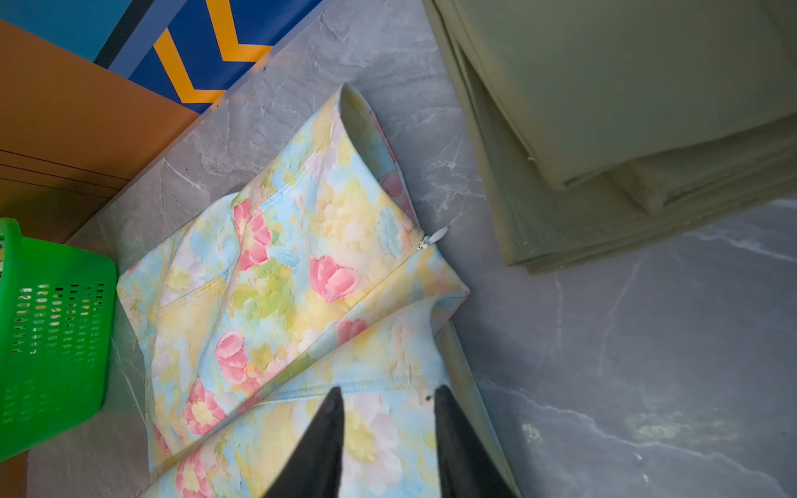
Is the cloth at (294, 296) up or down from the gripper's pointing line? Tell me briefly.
Shift down.

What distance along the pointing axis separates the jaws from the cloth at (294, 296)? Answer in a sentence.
To be level with the cloth at (294, 296), the gripper must still advance 3.8 in.

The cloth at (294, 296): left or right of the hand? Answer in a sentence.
In the photo, the cloth at (294, 296) is found to the left of the gripper.

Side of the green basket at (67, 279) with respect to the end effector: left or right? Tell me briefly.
The green basket lies to the gripper's left.

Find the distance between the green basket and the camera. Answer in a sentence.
Along the camera's viewing axis, the green basket is 12.9 in out.

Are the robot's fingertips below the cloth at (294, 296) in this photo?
Yes.

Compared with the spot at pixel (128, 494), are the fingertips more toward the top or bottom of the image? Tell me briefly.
The fingertips are nearer the top of the image than the spot at pixel (128, 494).

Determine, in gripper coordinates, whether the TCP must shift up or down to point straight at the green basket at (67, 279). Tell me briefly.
Move the gripper down.

